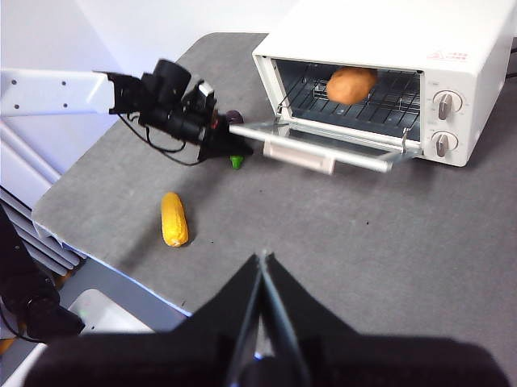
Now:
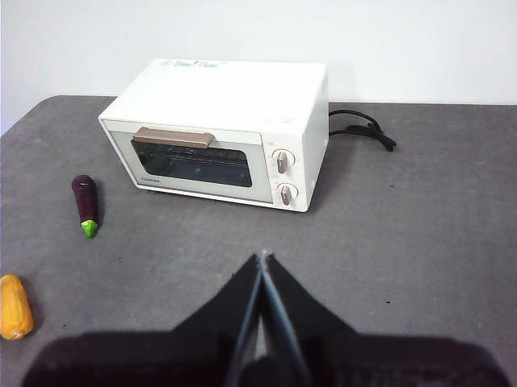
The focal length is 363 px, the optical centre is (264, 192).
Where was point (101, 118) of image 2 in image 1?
[254, 54]
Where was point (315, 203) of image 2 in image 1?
[476, 158]
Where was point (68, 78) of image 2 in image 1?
[224, 15]
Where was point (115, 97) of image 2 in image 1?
[267, 34]
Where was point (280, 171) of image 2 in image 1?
[441, 117]
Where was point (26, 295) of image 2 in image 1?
[183, 211]
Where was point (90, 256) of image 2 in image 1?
[235, 186]
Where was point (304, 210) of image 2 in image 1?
[462, 164]
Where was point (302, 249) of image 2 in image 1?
[451, 208]
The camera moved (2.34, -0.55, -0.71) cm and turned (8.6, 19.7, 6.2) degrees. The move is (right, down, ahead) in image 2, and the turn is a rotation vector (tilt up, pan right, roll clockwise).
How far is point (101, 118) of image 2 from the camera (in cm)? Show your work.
Same point in image 1: (254, 54)
Lens distortion: small
With the camera's turn undone = (254, 54) rotated by (-8.6, -19.7, -6.2) degrees = (113, 115)
Shift in x = 113 - 101 = 12 px
Pixels from centre = 113 - 264 = -151 px
Depth = (focal length * move right - pixels from centre * move ahead) / shift = (363 * 2.34 - (-151) * (-0.71)) / 12 = (849.42 - 107.21) / 12 = 742.21 / 12 = 61.9 cm
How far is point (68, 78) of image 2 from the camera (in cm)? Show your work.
Same point in image 1: (224, 15)
Lens distortion: small
With the camera's turn undone = (224, 15) rotated by (-8.6, -19.7, -6.2) degrees = (76, 76)
Shift in x = 76 - 68 = 8 px, too small to triangulate
Depth ≈ 107.6 cm
